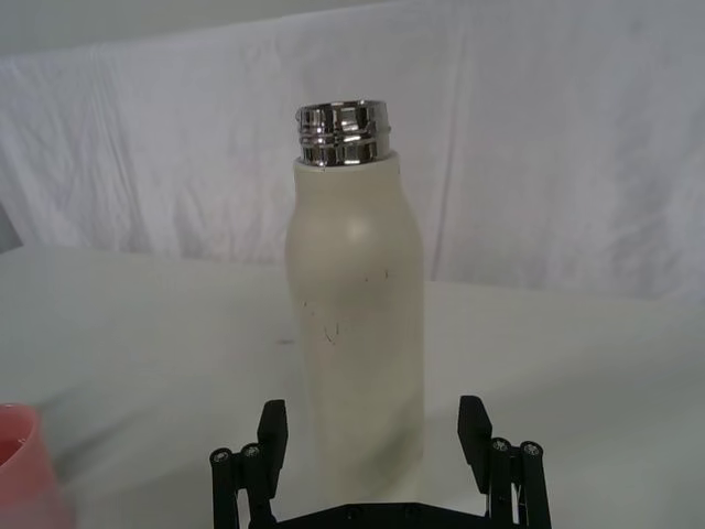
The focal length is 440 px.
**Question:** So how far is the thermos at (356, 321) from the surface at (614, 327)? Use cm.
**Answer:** Approximately 34 cm

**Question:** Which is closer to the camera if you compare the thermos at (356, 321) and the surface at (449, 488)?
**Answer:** The thermos at (356, 321)

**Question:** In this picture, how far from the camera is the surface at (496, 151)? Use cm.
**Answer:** Approximately 50 cm

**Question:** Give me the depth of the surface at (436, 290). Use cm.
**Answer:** Approximately 53 cm

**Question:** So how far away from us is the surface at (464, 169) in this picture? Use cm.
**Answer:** Approximately 52 cm

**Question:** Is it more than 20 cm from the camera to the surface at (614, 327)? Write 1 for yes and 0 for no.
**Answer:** 1

